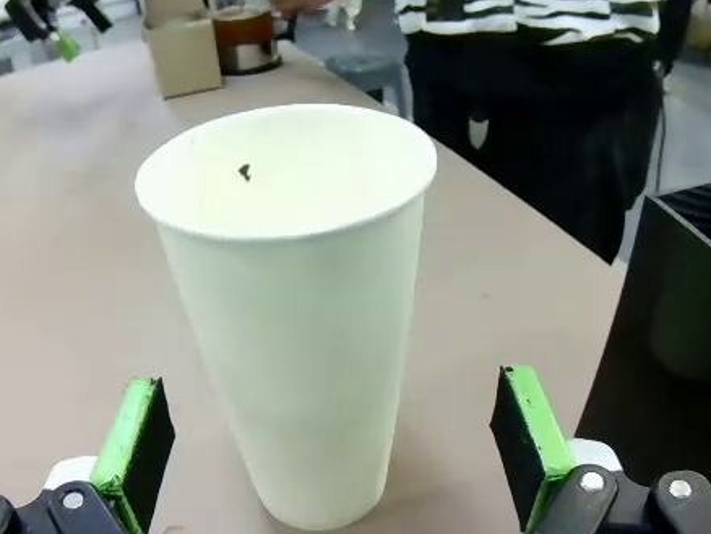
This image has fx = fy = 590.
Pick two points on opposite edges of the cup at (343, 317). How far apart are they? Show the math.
Real size ≈ 13.4 cm
Edge pixels: (260, 109), (393, 440)
Size in pixels = √((393 − 260)² + (440 − 109)²) = 357 px
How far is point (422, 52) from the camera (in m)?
0.612
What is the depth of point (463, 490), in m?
0.244
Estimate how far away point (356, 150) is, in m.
0.201
